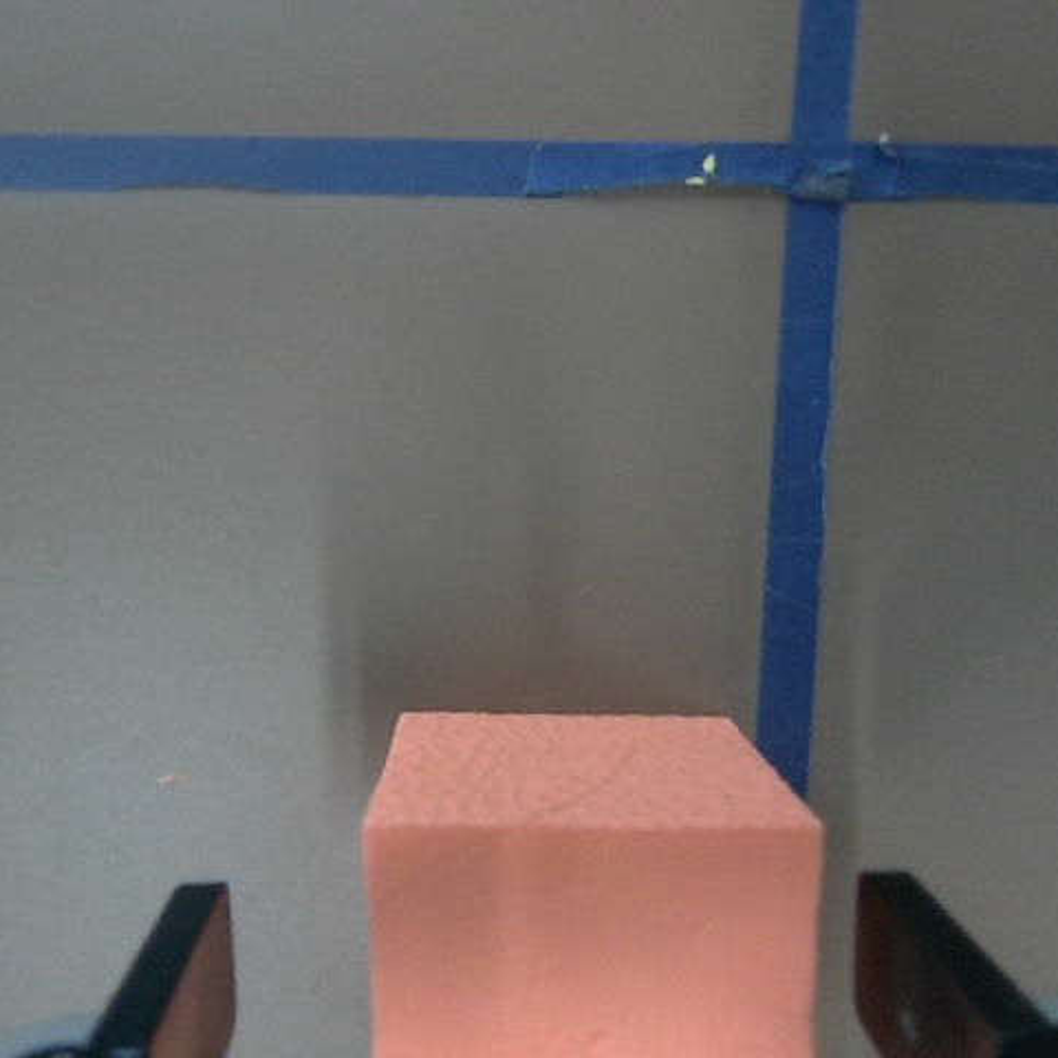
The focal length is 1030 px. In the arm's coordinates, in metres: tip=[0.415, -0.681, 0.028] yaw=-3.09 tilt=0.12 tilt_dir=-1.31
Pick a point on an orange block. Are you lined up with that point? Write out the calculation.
Orange block: at (596, 882)
Where the gripper would land: (536, 898)
Gap right in the picture ~ 0.007 m
Gap up in the picture ~ 0.014 m
Picture right, in the arm's axes = (cos(yaw), sin(yaw)) = (cos(-3.09), sin(-3.09)) = (-0.999, -0.052)
Picture up, in the arm's axes = (-sin(yaw), cos(yaw)) = (0.052, -0.999)
Move = gap right * picture right + gap up * picture up = 0.007 * (-0.999, -0.052) + 0.014 * (0.052, -0.999) = (-0.006, -0.014) m
Goal = tip + move = (0.415, -0.681) + (-0.006, -0.014) = (0.409, -0.695) m
Distance to move = sqrt((-0.006)**2 + (-0.014)**2) = 0.015 m
Lined up (within 0.02 m)? 0.015 < 0.02, so yes
